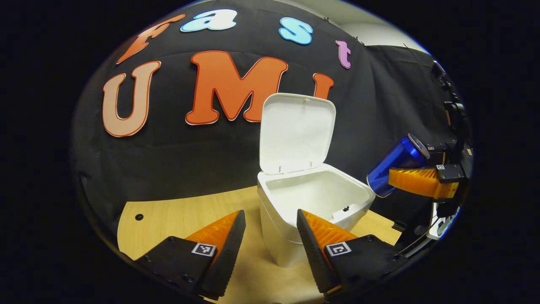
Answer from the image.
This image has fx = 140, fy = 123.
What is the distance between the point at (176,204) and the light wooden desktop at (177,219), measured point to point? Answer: 9.3 cm
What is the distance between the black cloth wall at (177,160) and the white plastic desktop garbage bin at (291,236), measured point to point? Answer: 46.3 cm
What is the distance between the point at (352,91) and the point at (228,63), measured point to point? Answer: 74.7 cm
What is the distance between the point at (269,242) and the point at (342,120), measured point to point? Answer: 77.9 cm
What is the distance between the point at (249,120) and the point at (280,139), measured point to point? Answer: 25.5 cm
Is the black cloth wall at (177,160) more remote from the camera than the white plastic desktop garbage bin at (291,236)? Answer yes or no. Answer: yes
